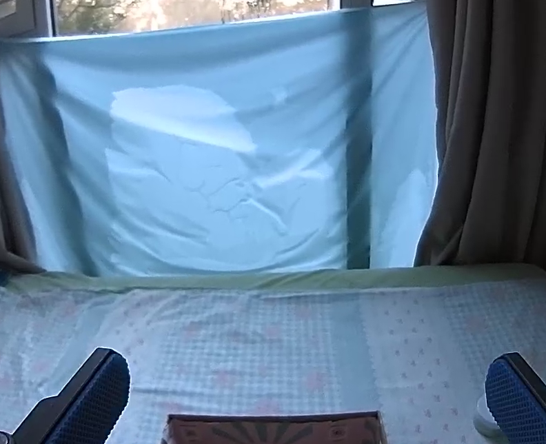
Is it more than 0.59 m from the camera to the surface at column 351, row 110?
Yep
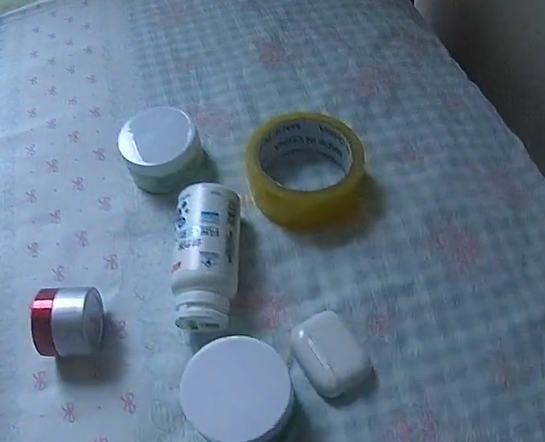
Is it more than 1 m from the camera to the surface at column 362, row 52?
Nope
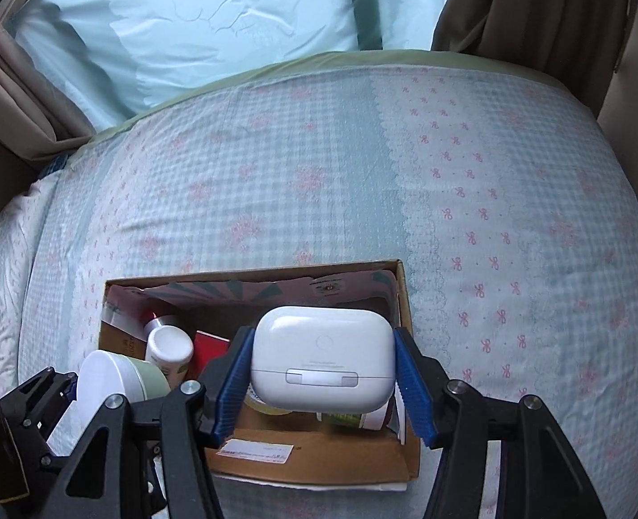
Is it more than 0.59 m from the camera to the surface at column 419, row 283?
Nope
